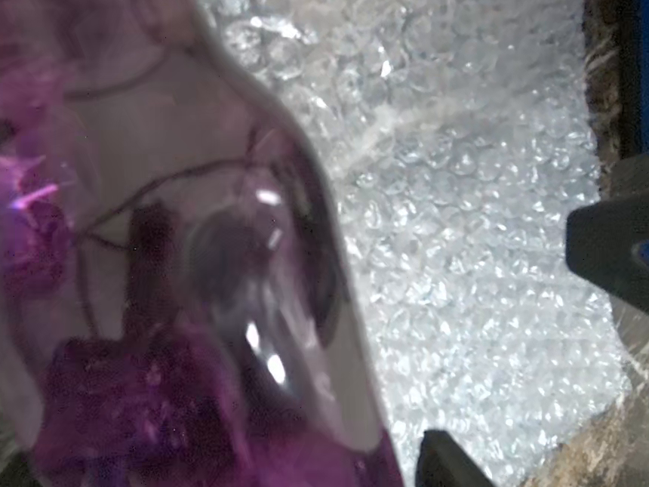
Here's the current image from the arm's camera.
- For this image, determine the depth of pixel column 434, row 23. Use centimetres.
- 14.2 cm
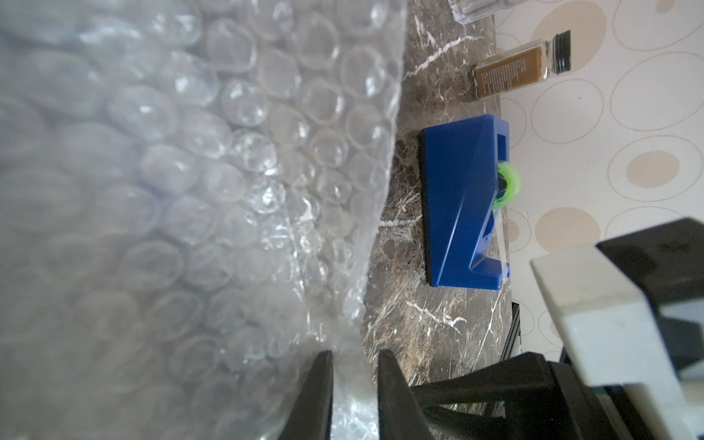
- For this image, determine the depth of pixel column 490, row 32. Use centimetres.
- 42.5 cm
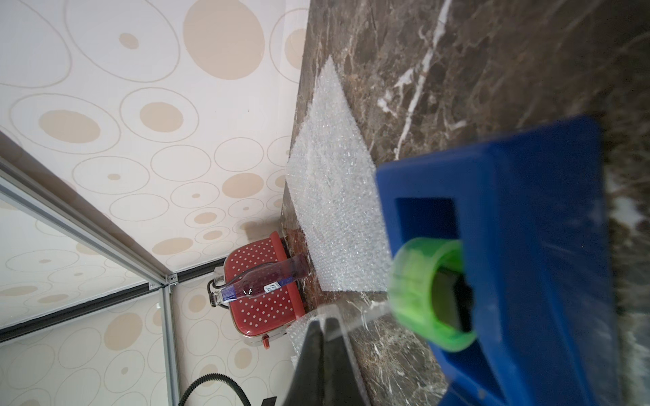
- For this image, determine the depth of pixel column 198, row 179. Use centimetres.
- 51.3 cm
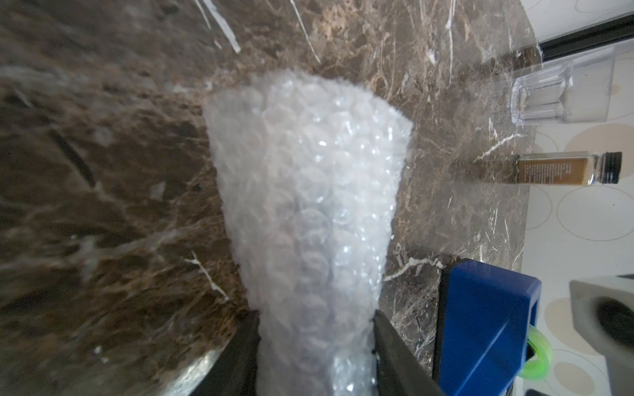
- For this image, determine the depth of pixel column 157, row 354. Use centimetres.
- 8.1 cm
